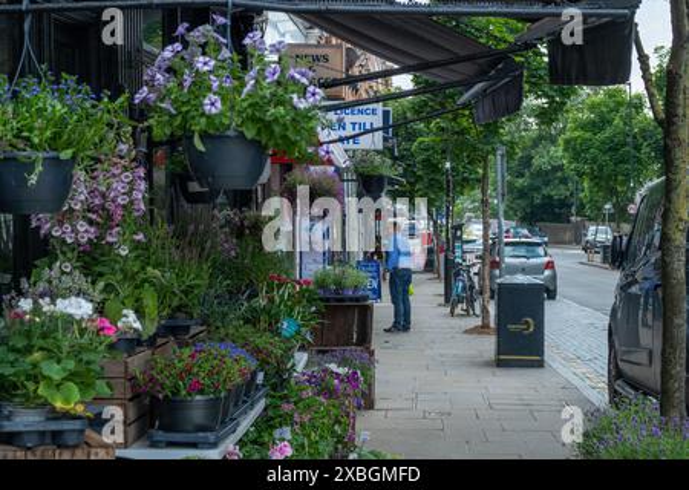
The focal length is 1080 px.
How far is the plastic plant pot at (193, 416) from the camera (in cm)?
464.8
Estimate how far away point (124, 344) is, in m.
4.820
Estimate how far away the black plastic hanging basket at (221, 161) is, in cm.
458.6
